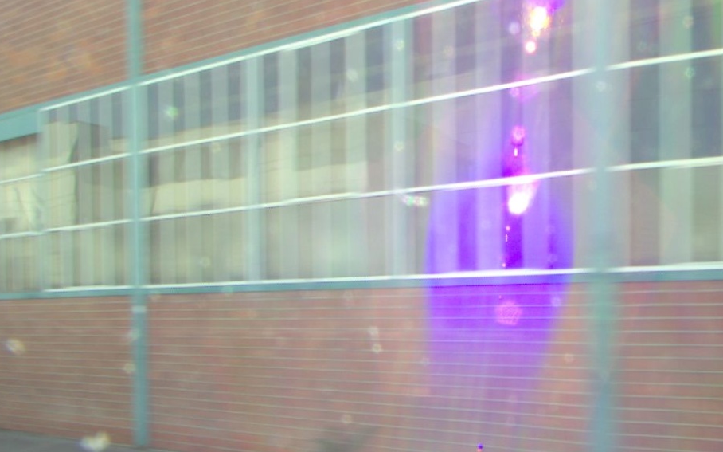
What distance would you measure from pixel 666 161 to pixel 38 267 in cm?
734

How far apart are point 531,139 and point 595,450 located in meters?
2.58

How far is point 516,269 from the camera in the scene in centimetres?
617

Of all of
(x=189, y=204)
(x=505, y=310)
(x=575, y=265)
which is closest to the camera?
(x=505, y=310)

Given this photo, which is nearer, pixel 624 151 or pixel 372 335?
pixel 624 151

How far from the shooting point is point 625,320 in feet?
16.0

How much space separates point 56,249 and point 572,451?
21.6 feet

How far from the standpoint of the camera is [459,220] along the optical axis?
659cm

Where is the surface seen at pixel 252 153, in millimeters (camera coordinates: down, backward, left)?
(-695, -8495, 1086)

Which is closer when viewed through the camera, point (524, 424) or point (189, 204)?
point (524, 424)

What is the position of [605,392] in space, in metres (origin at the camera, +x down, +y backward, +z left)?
(1.04, -4.89, -1.60)

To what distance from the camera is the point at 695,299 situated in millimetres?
4666

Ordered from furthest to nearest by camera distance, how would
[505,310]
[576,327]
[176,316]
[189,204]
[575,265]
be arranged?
[189,204], [176,316], [575,265], [505,310], [576,327]

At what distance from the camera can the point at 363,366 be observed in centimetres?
631

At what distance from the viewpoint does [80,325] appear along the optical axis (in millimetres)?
8954

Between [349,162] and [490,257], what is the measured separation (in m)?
2.32

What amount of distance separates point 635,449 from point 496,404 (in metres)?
1.08

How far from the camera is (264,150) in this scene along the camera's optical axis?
7317 millimetres

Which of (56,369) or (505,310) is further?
(56,369)

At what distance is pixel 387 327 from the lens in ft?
20.3

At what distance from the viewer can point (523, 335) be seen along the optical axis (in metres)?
5.38

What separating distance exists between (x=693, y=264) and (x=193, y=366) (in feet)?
15.5

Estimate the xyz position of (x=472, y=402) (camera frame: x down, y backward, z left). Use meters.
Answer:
(1.24, -5.61, -0.81)
